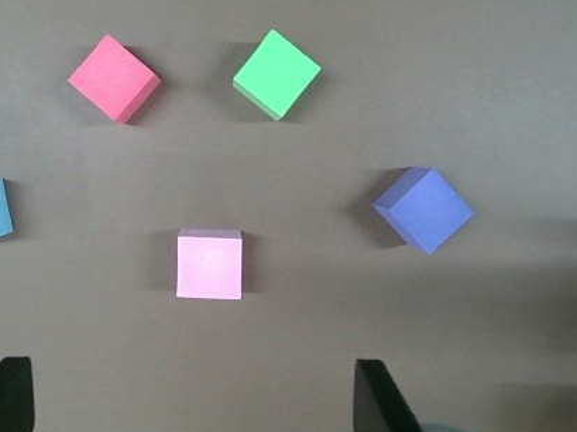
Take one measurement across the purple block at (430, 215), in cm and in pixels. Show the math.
Actual span ≈ 7.3 cm
Opposite edges: (398, 181), (449, 235)
Span in pixels = √((449 - 398)² + (235 - 181)²) = 74 px
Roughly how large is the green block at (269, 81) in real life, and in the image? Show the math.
Actual span ≈ 6.4 cm
Opposite edges: (254, 101), (296, 49)
Span in pixels = √((296 - 254)² + (101 - 49)²) = 67 px
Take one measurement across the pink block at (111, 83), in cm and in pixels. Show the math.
Actual span ≈ 5.8 cm
Opposite edges: (95, 103), (134, 57)
Span in pixels = √((134 - 95)² + (103 - 57)²) = 60 px
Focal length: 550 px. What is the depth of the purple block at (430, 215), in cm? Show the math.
Distance from the camera = focal length · actual span / span in pixels = 550 · 7.3 / 74 = 54.3 cm
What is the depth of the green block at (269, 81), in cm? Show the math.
Distance from the camera = focal length · actual span / span in pixels = 550 · 6.4 / 67 = 52.5 cm
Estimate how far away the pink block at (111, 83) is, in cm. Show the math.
Distance from the camera = focal length · actual span / span in pixels = 550 · 5.8 / 60 = 53.2 cm
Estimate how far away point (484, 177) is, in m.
0.587
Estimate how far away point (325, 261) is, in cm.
59.1
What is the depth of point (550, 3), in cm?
57.6
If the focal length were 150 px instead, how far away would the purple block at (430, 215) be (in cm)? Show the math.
Distance from the camera = focal length · actual span / span in pixels = 150 · 7.3 / 74 = 14.8 cm
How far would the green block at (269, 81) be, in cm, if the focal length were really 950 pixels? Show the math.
Distance from the camera = focal length · actual span / span in pixels = 950 · 6.4 / 67 = 90.7 cm
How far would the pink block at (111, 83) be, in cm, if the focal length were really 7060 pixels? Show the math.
Distance from the camera = focal length · actual span / span in pixels = 7060 · 5.8 / 60 = 682.5 cm
